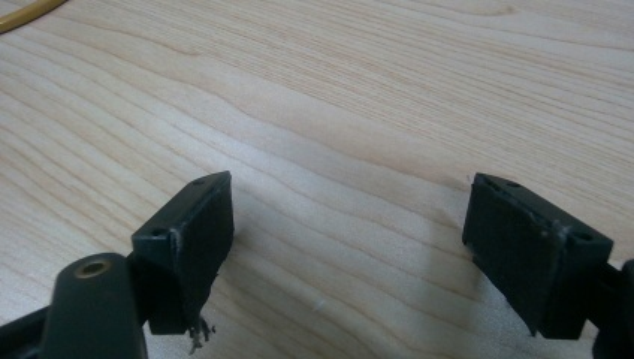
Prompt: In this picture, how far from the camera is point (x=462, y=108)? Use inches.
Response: 5.0 in

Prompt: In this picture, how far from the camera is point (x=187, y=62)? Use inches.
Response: 5.5 in

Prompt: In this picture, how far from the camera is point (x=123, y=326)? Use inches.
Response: 1.8 in

